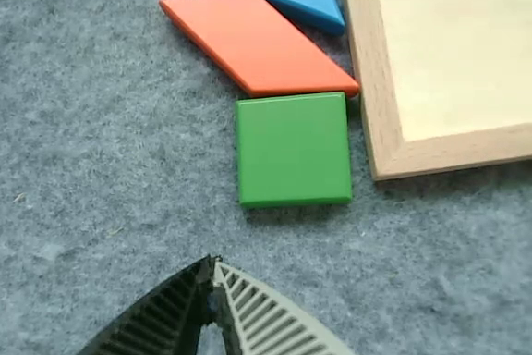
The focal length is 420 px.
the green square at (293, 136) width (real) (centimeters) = 3
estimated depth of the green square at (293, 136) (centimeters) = 13
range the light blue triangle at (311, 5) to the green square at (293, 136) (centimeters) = 4
